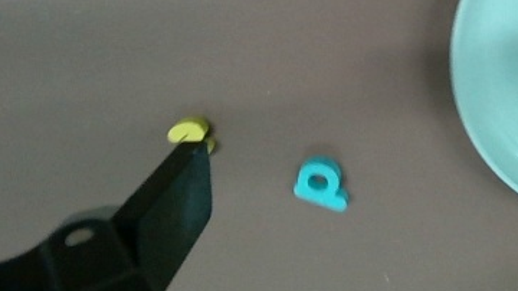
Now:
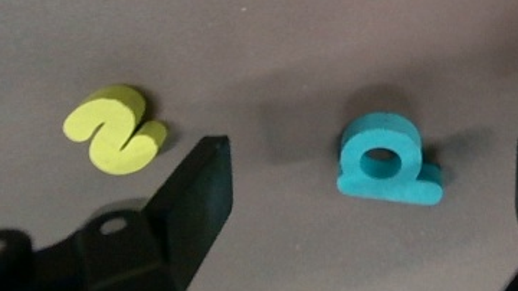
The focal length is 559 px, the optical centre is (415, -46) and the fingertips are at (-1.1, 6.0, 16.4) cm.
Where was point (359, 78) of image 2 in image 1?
[316, 136]
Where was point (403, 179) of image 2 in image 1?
[328, 193]
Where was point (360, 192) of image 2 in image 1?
[304, 196]
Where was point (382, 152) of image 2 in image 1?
[319, 177]
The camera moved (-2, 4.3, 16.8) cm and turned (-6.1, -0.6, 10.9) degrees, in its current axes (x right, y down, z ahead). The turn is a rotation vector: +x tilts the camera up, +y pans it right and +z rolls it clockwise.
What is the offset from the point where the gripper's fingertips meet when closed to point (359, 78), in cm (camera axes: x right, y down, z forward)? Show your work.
Same point in image 1: (316, 136)
Lens distortion: small
Without the rotation = (316, 136) rotated by (6.1, 0.6, -10.9) degrees = (354, 86)
Parallax in y = 86 - 78 = 8 px, too small to triangulate
Depth by eye: about 15.9 cm
Right of the camera = (x - centre x) * depth / focal length = (359 - 415) * 15.9 / 559 = -1.6 cm
Down from the camera = (y - centre y) * depth / focal length = (78 - (-46)) * 15.9 / 559 = 3.5 cm
Offset = (right, down, depth) - fingertips = (-1.6, 3.5, 15.9) - (-1.1, 6.0, 16.4) = (-0.5, -2.5, -0.5) cm
If I closed now, would that point be between the fingertips? no
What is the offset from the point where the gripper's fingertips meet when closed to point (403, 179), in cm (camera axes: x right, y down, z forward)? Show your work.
Same point in image 1: (328, 193)
Lens distortion: small
Without the rotation = (328, 193) rotated by (6.1, 0.6, -10.9) degrees = (377, 136)
Parallax in y = 136 - 179 = -43 px
Pixels from centre = 136 - (-46) = 182 px
Depth = (focal length * move down - pixels from centre * move ahead) / parallax = (559 * 4.3 - 182 * 16.8) / (-43) = (2403.7 - 3057.6) / (-43) = -653.9 / (-43) = 15.2 cm
Right of the camera = (x - centre x) * depth / focal length = (403 - 415) * 15.2 / 559 = -0.3 cm
Down from the camera = (y - centre y) * depth / focal length = (179 - (-46)) * 15.2 / 559 = 6.1 cm
Offset = (right, down, depth) - fingertips = (-0.3, 6.1, 15.2) - (-1.1, 6.0, 16.4) = (0.8, 0.1, -1.2) cm
If I closed now, would that point be between the fingertips? yes
